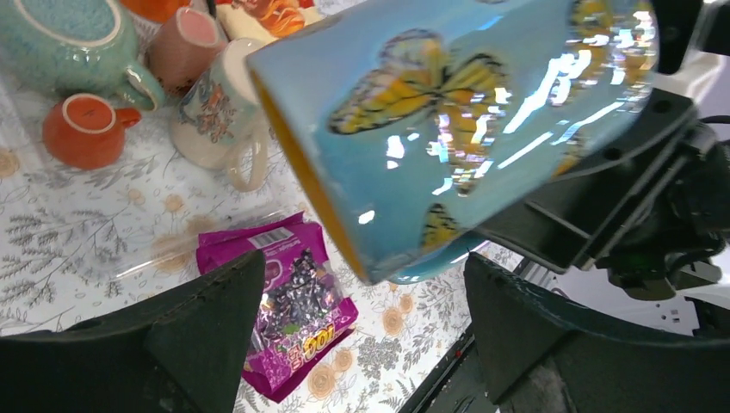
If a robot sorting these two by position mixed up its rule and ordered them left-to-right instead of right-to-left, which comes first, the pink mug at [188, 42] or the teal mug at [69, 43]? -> The teal mug
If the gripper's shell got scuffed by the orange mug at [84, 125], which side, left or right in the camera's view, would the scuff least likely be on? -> Right
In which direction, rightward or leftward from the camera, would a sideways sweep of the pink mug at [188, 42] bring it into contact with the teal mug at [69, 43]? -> Leftward
